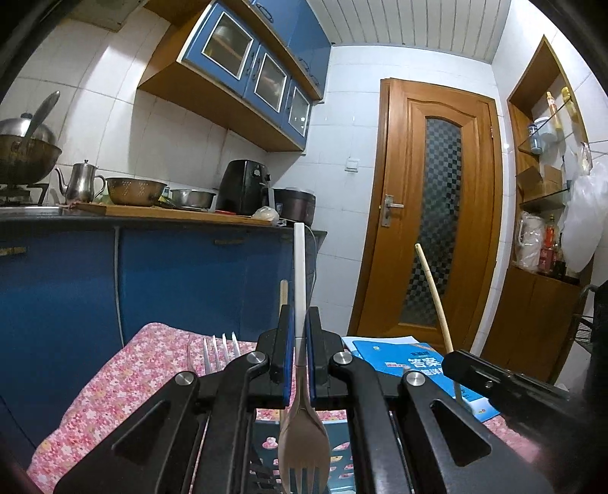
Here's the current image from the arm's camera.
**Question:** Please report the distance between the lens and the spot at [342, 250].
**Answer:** The spot at [342, 250] lies at roughly 146.7 centimetres from the camera.

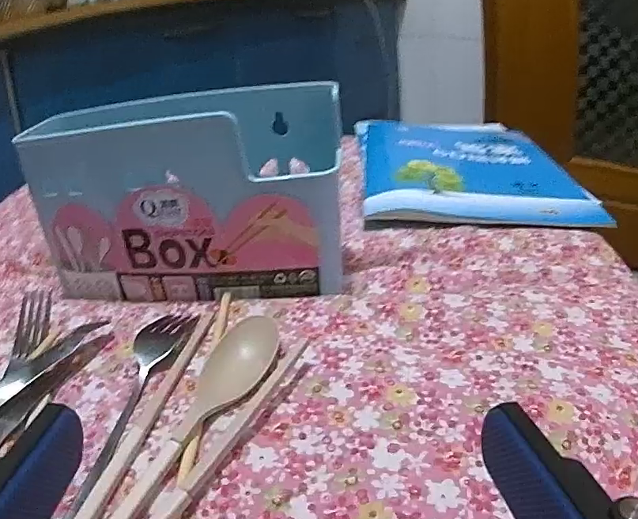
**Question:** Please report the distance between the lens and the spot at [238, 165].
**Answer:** The spot at [238, 165] lies at roughly 23.7 centimetres from the camera.

